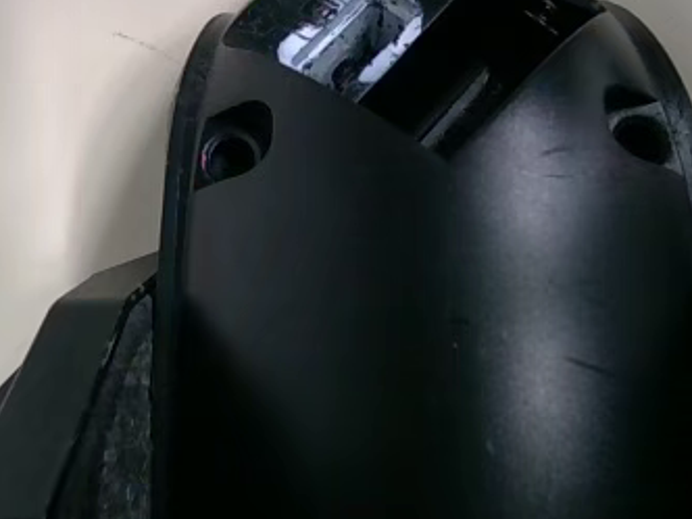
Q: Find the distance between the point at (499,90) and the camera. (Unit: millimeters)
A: 85 millimeters
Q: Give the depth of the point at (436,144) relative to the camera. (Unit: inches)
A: 3.2 inches
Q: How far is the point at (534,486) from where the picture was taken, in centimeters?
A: 7.4 centimeters
